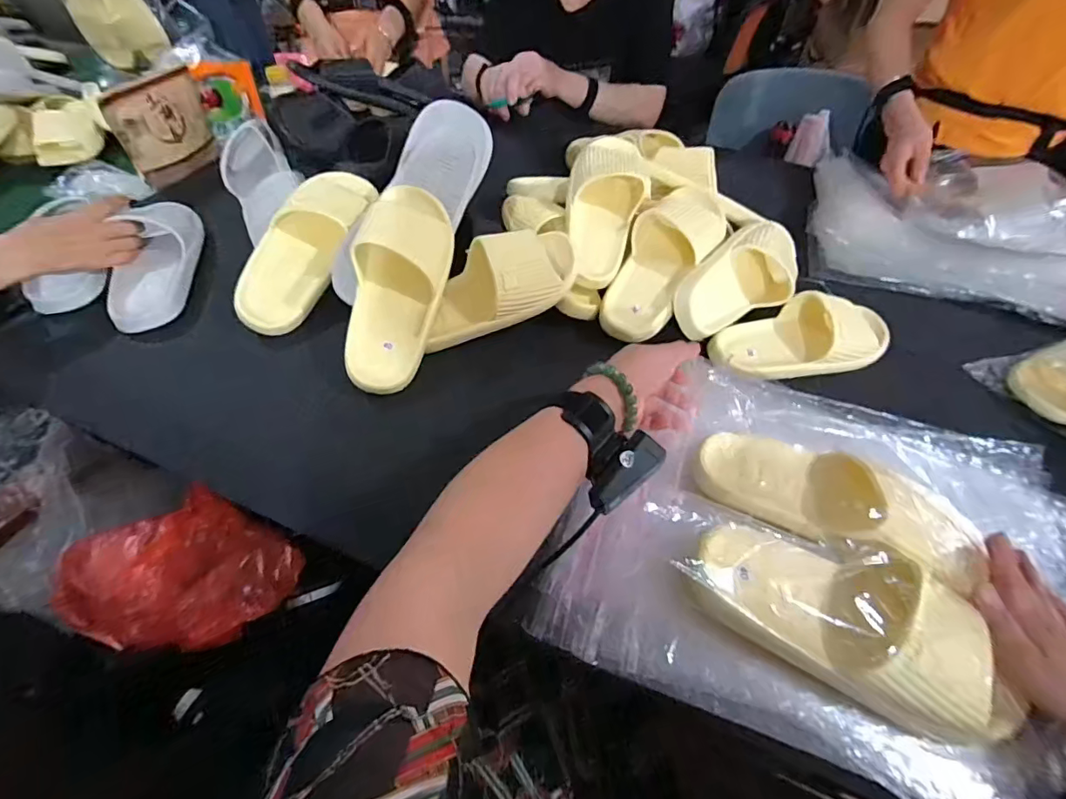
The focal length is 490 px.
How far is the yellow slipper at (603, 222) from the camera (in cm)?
68.7
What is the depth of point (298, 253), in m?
0.61
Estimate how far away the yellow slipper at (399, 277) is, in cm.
58.2
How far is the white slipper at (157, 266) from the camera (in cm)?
67.5
